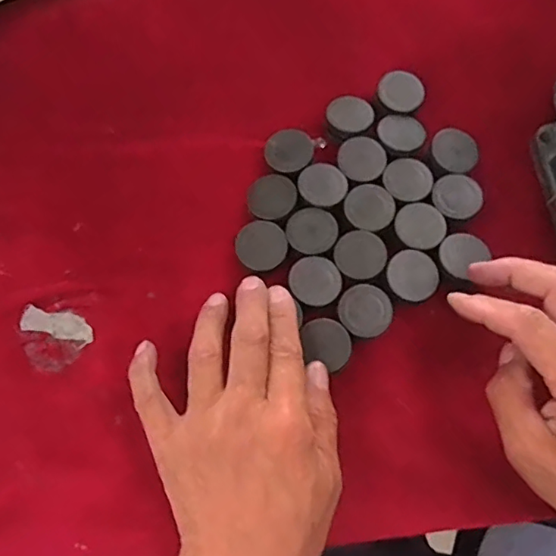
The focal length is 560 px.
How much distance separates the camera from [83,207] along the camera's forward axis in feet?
1.26

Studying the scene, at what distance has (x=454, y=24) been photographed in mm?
433

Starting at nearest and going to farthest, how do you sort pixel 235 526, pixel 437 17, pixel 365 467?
pixel 235 526, pixel 365 467, pixel 437 17

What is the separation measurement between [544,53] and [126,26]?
0.32m

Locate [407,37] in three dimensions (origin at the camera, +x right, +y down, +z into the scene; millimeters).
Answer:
(97, -181, 422)

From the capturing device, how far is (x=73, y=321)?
35.4cm

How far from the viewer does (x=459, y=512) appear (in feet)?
1.01

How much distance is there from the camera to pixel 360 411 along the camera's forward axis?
328 mm

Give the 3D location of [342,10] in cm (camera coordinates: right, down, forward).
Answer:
(5.0, -20.7, 43.3)

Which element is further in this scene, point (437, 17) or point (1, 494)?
point (437, 17)

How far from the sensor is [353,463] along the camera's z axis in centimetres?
31.7

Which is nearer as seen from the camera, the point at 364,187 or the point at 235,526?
the point at 235,526

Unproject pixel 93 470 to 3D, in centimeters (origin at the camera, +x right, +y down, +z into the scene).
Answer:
(-10.8, 11.2, 32.6)

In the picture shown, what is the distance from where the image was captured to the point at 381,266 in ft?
1.15

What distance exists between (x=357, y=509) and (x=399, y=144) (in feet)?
0.77

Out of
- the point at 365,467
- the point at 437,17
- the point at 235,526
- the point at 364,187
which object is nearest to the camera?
the point at 235,526

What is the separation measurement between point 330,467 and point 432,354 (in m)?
0.10

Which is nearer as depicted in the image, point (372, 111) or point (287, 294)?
point (287, 294)

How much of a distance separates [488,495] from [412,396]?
0.07 metres

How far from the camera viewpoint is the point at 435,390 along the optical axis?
1.081 feet

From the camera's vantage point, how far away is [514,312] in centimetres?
28.6

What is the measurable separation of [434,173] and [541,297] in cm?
11.8

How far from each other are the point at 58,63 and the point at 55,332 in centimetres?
20.4
